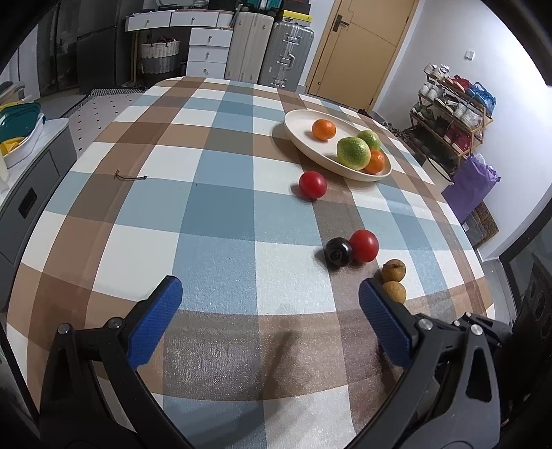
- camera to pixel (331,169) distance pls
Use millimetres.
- 268 millimeters
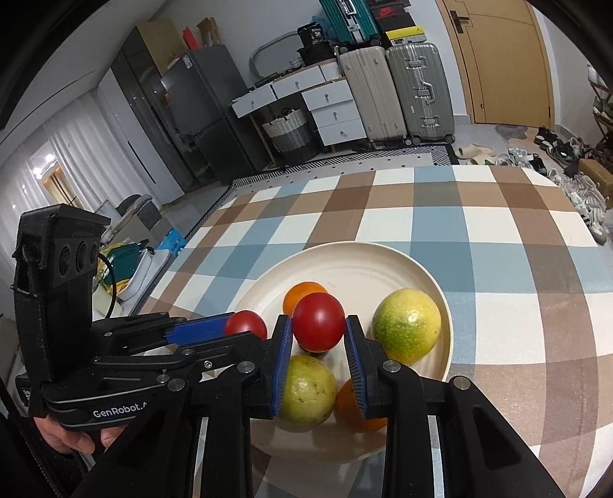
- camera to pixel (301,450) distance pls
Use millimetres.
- 123 millimeters
